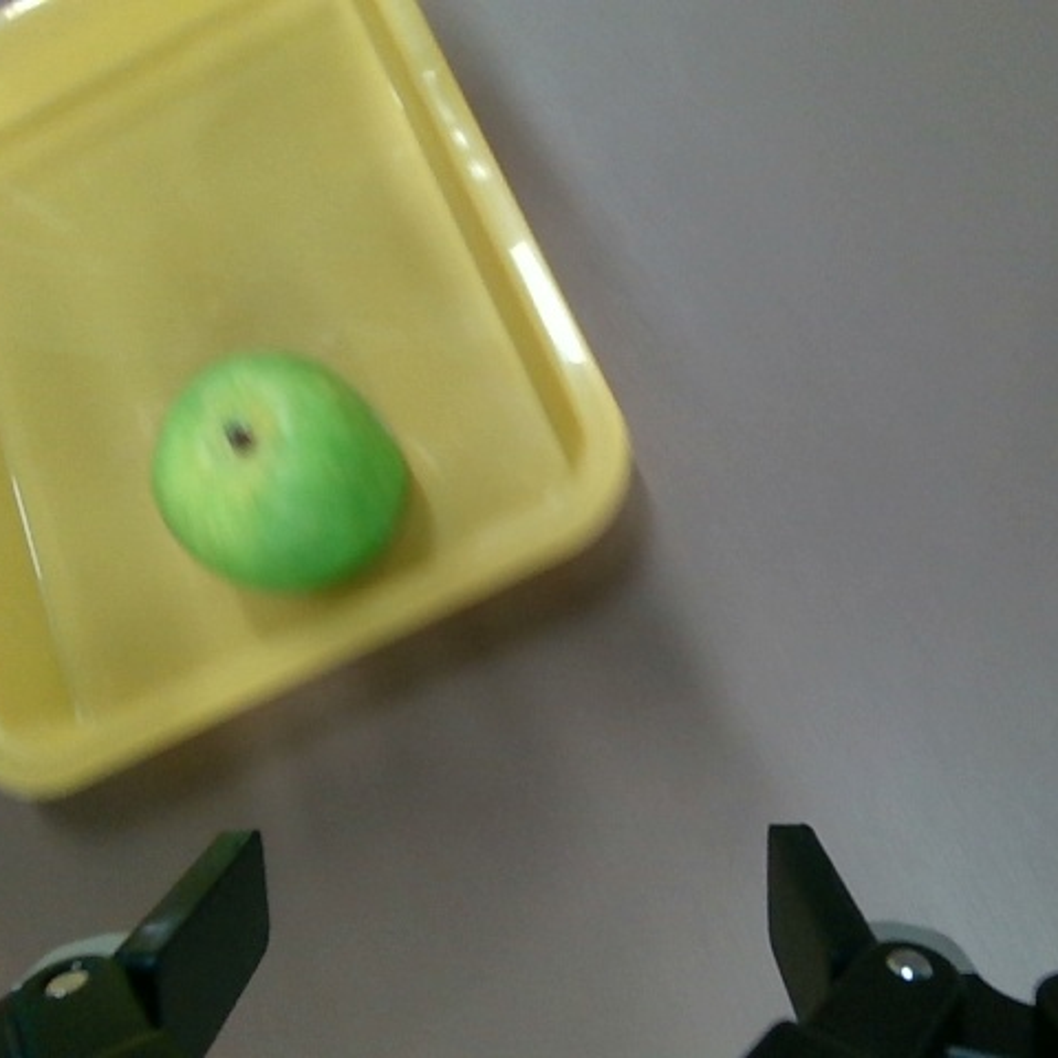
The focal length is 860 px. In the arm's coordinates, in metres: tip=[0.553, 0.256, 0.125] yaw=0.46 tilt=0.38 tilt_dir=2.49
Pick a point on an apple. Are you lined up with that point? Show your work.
Apple: at (276, 468)
Going straight down, the gripper lands at: (606, 791)
Gap right in the image: about -0.085 m
Gap up in the image: about 0.097 m
Image right, in the arm's axes = (cos(yaw), sin(yaw)) = (cos(0.46), sin(0.46)) = (0.896, 0.444)
Image up, in the arm's axes = (-sin(yaw), cos(yaw)) = (-0.444, 0.896)
Move = gap right * image right + gap up * image up = -0.085 * (0.896, 0.444) + 0.097 * (-0.444, 0.896) = (-0.119, 0.049) m
Goal = tip + move = (0.553, 0.256) + (-0.119, 0.049) = (0.434, 0.305) m
Length of the move = sqrt((-0.119)^2 + 0.049^2) = 0.129 m
Lined up (within 0.02 m)? 0.129 >= 0.02, so no
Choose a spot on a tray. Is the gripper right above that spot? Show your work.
Tray: at (120, 192)
Going straight down, the gripper lands at: (606, 791)
Gap right in the image: about -0.209 m
Gap up in the image: about 0.254 m
Image right, in the arm's axes = (cos(yaw), sin(yaw)) = (cos(0.46), sin(0.46)) = (0.896, 0.444)
Image up, in the arm's axes = (-sin(yaw), cos(yaw)) = (-0.444, 0.896)
Move = gap right * image right + gap up * image up = -0.209 * (0.896, 0.444) + 0.254 * (-0.444, 0.896) = (-0.300, 0.135) m
Goal = tip + move = (0.553, 0.256) + (-0.300, 0.135) = (0.253, 0.391) m
Length of the move = sqrt((-0.300)^2 + 0.135^2) = 0.329 m
Lined up (within 0.02 m)? 0.329 >= 0.02, so no
